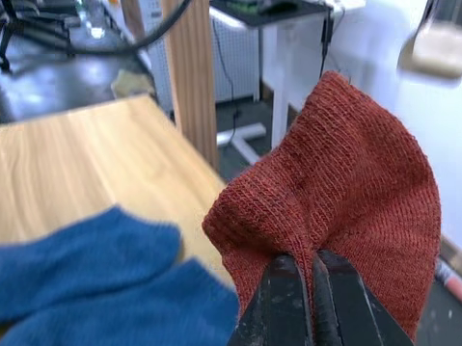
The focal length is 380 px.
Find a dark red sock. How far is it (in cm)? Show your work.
Position in the image: (346, 185)
Opposite edges: (228, 185), (439, 214)
Size in the image = sqrt((439 - 228)^2 + (214 - 185)^2) = 213 px
True size ≈ 6.4 cm
Depth = focal length * true size / size in the image = 380 * 6.4 / 213 = 11.4 cm
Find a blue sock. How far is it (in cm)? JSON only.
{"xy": [111, 252], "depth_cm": 29.4}
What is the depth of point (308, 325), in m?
0.067
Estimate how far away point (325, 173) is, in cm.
10.5
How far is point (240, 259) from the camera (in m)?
0.108
